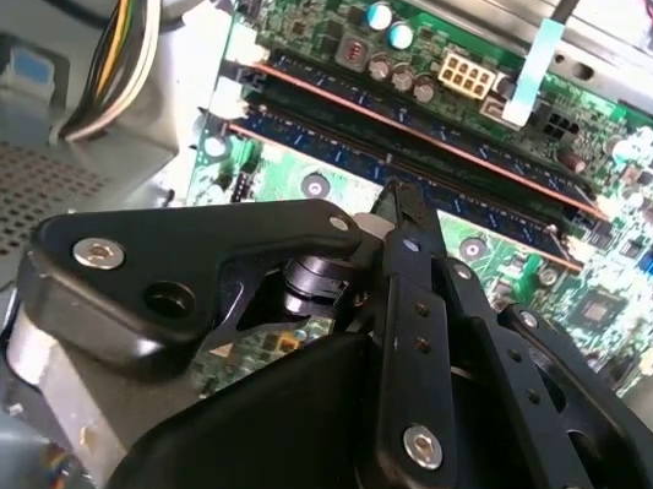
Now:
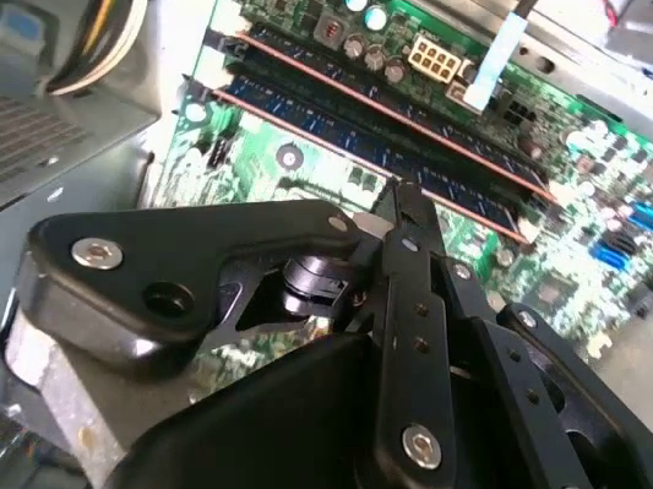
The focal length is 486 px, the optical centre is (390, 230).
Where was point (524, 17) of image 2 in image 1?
[563, 23]
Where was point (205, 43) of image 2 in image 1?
[221, 74]
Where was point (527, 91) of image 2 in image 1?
[566, 101]
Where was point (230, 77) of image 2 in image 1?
[248, 110]
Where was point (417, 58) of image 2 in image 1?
[447, 75]
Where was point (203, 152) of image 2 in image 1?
[225, 187]
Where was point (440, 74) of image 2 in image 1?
[473, 90]
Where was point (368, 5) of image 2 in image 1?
[392, 22]
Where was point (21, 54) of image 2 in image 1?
[32, 99]
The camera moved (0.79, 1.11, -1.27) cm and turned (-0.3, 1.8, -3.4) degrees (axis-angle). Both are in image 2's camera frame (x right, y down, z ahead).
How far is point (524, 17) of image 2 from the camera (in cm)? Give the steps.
Match in image 1: (563, 23)
Lens distortion: small
With the camera's turn undone = (563, 23) rotated by (0.3, -1.8, 3.4) degrees = (558, 32)
Parallax in x = 558 − 524 = 34 px
Pixels from centre = 558 − 390 = 168 px
Depth = (focal length × move right − pixels from centre × move ahead) / parallax = (486 × 0.79 − 168 × (-1.27)) / 34 = (383.94 − (-213.36)) / 34 = 597.3 / 34 = 17.6 cm
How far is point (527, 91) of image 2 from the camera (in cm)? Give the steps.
Match in image 1: (566, 101)
Lens distortion: small
With the camera's turn undone = (566, 101) rotated by (0.3, -1.8, 3.4) degrees = (556, 110)
Parallax in x = 556 − 527 = 29 px
Pixels from centre = 556 − 390 = 166 px
Depth = (focal length × move right − pixels from centre × move ahead) / parallax = (486 × 0.79 − 166 × (-1.27)) / 29 = (383.94 − (-210.82)) / 29 = 594.76 / 29 = 20.5 cm
